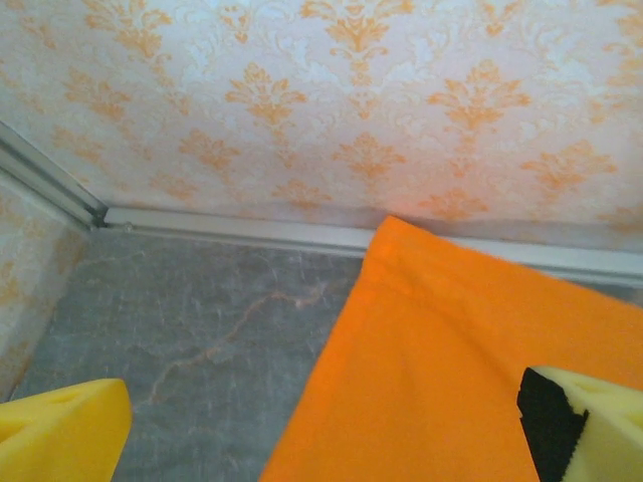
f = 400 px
please estimate depth for the surface at (423, 289)
1) 35.2 cm
2) 23.7 cm
3) 10.7 cm
4) 16.0 cm
Answer:
1) 35.2 cm
Depth order question: does the surface at (468, 430) come after the surface at (544, 123) going away from the camera?
1) No
2) Yes
Answer:
2) Yes
Tell me the distance between the camera and the surface at (291, 354).
1) 73.5 cm
2) 105.8 cm
3) 35.4 cm
4) 51.0 cm
Answer:
3) 35.4 cm
dist the surface at (468, 430) to the surface at (362, 218)?
1) 20.6 cm
2) 10.0 cm
Answer:
1) 20.6 cm
In the actual world, the surface at (423, 289) is how far from the surface at (590, 128)?
1) 10.4 cm
2) 17.4 cm
Answer:
2) 17.4 cm
